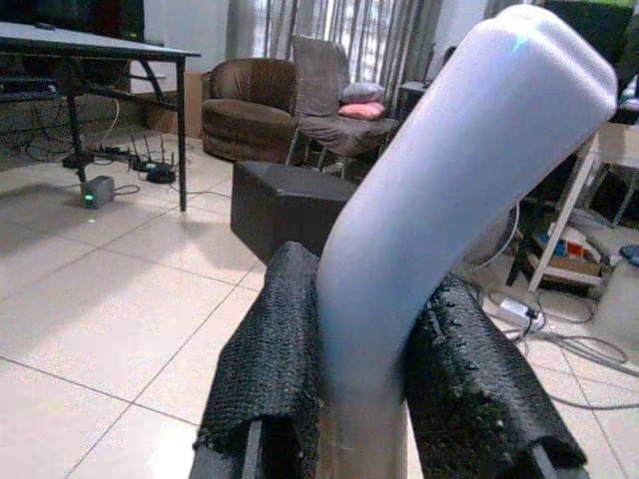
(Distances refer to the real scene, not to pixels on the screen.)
What is the Euclidean distance between point (130, 392) and point (63, 425)?
=> 123 millimeters.
Which would the camera see as farther away: point (188, 330) or point (47, 428)?
=> Point (188, 330).
quick check: point (461, 167) or point (25, 431) closer to cam?
=> Point (461, 167).
Give me the depth of point (63, 425).
=> 754 millimeters.
How far off is point (104, 422) from whoever took this picture?
=> 771 millimeters.
How far does the camera sit from point (130, 392)?
=> 839 millimeters.
So how far is point (25, 431) from point (188, 330)?
=> 372 millimeters.
